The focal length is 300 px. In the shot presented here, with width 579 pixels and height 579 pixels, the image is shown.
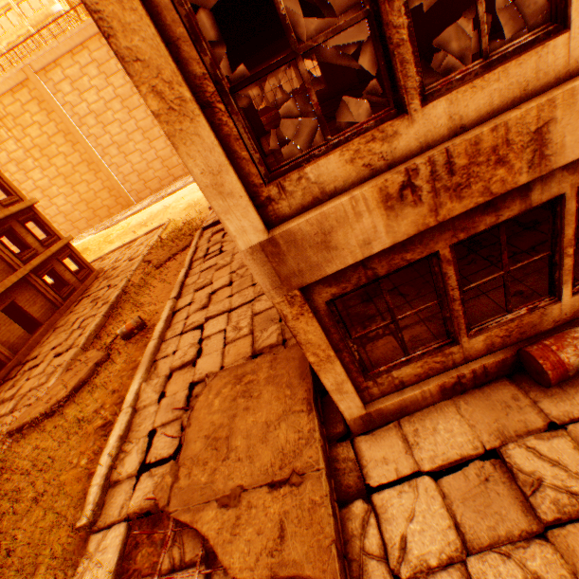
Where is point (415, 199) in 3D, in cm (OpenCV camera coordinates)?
(120, -86, 285)

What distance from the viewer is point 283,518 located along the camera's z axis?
3729mm

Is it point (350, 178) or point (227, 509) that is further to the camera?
point (227, 509)

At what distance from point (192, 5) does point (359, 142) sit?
439 cm

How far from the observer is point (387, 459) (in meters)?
4.20

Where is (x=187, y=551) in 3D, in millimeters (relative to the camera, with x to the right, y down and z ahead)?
(-1506, 3864, 4525)

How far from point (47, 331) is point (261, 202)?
68.3 ft

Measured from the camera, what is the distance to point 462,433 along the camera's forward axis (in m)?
3.98

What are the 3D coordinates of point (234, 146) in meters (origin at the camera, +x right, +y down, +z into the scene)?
(-0.47, -1.22, 2.57)

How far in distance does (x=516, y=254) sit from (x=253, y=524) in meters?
6.05

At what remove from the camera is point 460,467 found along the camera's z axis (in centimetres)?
375

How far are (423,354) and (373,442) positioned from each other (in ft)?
4.88

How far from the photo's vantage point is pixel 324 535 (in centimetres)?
349

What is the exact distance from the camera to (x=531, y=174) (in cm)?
285

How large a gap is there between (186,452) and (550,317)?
587 centimetres

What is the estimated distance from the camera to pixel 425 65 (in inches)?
288

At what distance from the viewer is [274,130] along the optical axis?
11512 mm

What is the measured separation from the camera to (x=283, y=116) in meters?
15.1

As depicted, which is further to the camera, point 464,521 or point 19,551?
point 19,551

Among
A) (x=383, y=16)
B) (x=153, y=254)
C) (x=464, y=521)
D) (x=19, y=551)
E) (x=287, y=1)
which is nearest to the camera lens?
(x=383, y=16)

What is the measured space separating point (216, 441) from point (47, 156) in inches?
2045

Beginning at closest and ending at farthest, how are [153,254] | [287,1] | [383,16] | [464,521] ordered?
[383,16] → [464,521] → [287,1] → [153,254]
